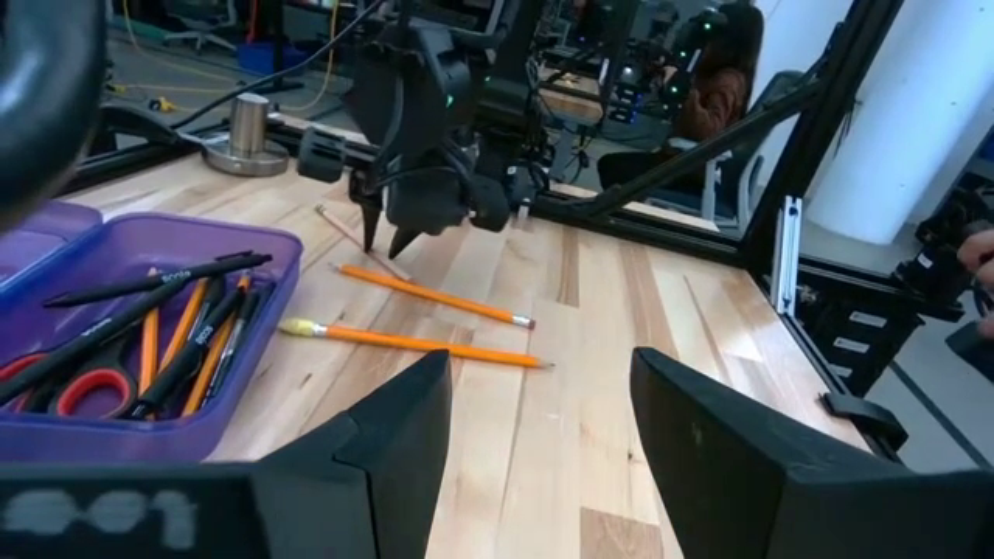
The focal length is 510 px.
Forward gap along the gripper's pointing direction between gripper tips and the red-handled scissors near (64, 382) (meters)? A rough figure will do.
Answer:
0.14 m
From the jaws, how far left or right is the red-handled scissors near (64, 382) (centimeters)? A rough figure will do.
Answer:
left 25 cm
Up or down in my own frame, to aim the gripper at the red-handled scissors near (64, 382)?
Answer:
down
